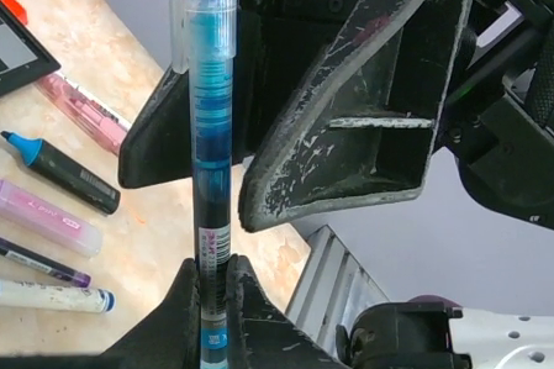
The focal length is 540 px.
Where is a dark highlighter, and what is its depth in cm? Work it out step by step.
Position in the image: (63, 173)
Edge pixels: (2, 130), (116, 209)
Size in pixels = sqrt((116 - 2)^2 + (209 - 130)^2) = 139 px
Actual size: about 9.9 cm
Distance from the camera = focal length * actual size / size in pixels = 540 * 9.9 / 139 = 38.5 cm
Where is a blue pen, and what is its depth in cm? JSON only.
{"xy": [210, 137], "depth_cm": 12.3}
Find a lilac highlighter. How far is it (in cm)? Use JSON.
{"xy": [32, 212], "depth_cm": 34.8}
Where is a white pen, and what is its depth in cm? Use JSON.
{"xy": [1, 293], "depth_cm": 30.1}
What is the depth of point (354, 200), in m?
0.155
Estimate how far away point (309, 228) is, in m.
0.686
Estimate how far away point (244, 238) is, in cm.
53.9
